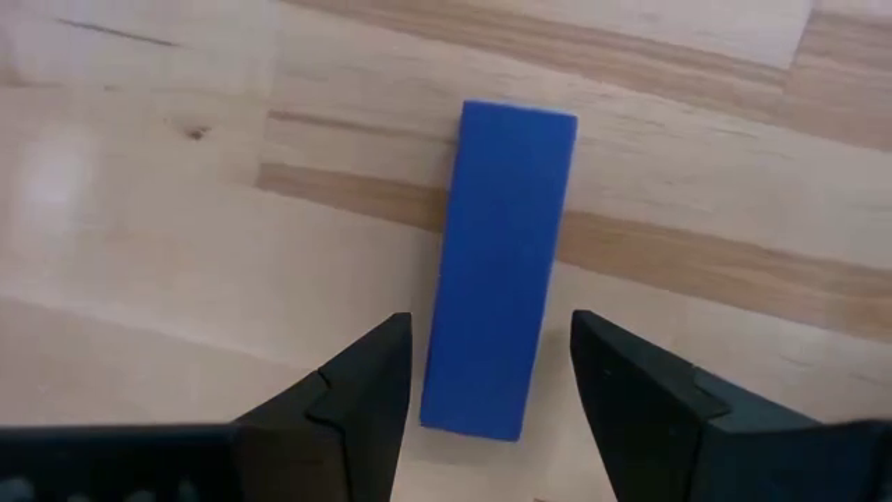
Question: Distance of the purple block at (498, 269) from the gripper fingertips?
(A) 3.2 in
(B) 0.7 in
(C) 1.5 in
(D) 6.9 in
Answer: B

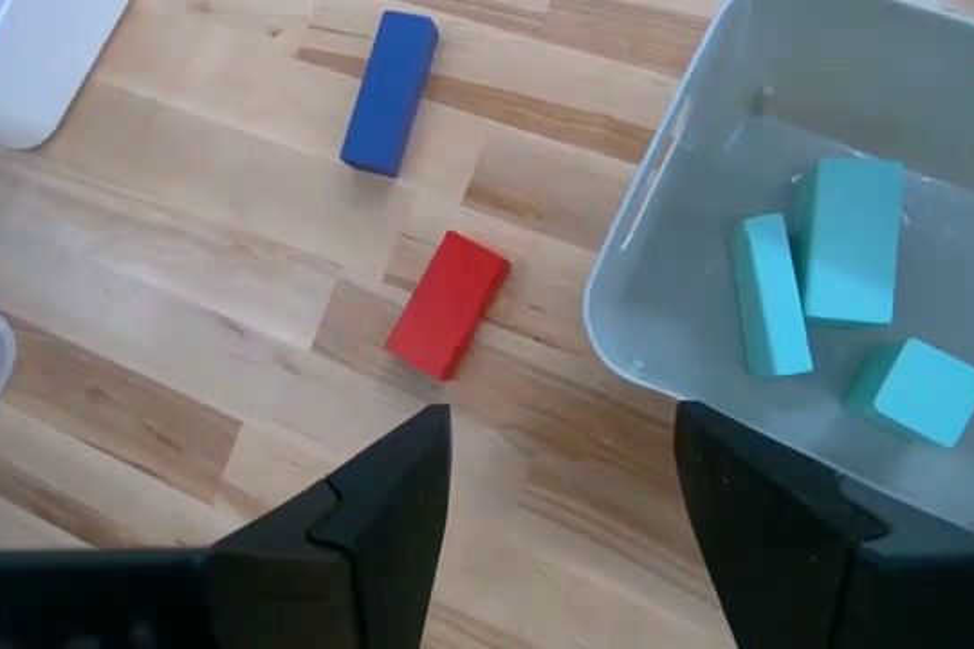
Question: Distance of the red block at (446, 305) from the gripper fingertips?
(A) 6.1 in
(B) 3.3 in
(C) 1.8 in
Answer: A

